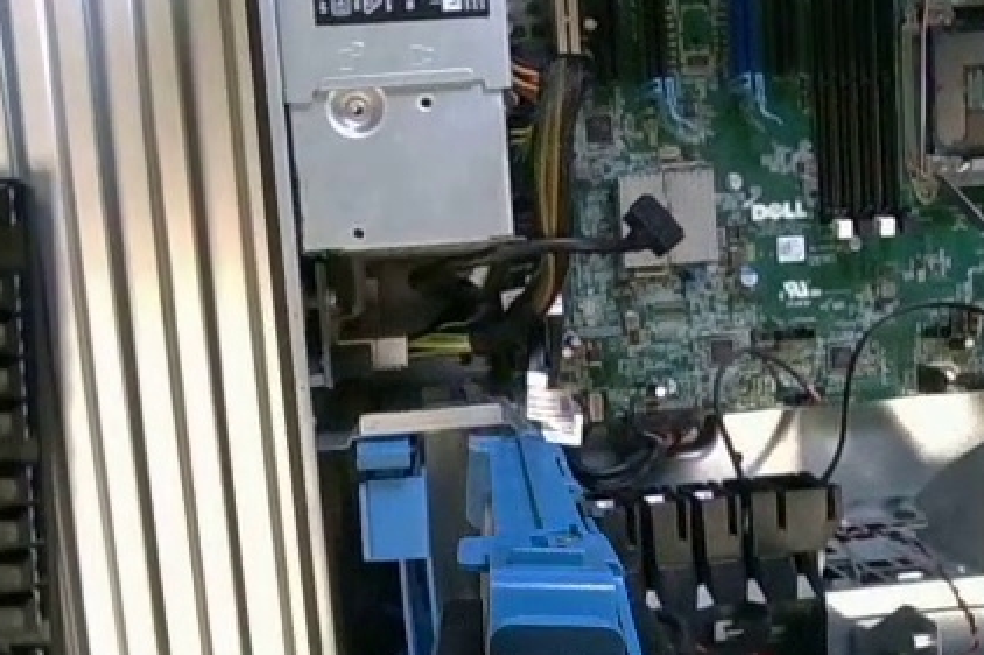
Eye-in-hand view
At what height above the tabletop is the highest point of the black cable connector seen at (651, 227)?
8.6 centimeters

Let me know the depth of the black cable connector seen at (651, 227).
36.1 centimeters

